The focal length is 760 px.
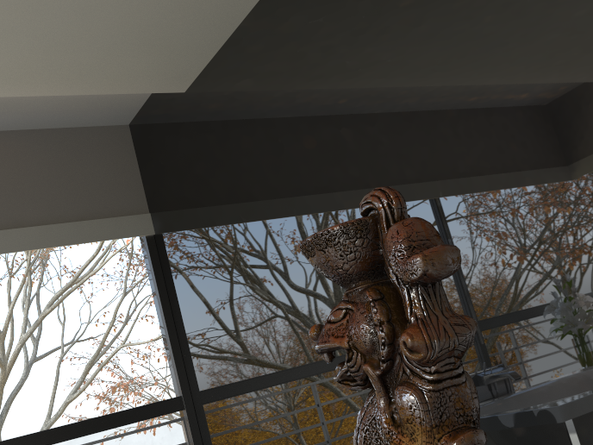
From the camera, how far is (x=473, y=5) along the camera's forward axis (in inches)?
103

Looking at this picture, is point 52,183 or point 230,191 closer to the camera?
point 230,191

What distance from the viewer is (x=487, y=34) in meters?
2.58

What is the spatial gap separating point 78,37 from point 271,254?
1417mm

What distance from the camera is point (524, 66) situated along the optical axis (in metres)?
2.47

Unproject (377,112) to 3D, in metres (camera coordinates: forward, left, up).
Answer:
(3.10, -0.33, 0.44)

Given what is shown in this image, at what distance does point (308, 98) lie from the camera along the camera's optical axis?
138 inches

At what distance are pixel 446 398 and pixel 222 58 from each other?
148 inches

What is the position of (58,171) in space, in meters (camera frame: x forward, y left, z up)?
(5.03, 1.57, 0.34)

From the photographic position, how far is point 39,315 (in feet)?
62.3

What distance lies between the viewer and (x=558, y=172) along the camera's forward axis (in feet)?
7.89

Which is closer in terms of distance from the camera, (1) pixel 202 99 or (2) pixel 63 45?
(2) pixel 63 45

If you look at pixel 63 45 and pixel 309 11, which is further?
pixel 63 45

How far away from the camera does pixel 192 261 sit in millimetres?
4751

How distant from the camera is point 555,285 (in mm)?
2458

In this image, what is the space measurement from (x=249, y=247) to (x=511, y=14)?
2.05 metres

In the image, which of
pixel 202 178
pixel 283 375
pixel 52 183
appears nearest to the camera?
pixel 283 375

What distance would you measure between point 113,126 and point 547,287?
3634mm

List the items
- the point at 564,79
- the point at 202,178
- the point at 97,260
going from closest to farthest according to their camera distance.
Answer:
the point at 564,79, the point at 202,178, the point at 97,260

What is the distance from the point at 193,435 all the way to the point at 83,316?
7.69ft

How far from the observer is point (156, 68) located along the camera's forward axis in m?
4.17

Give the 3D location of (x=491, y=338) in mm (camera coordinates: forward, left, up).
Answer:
(2713, -691, -411)

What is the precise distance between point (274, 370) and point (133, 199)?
5.96 ft
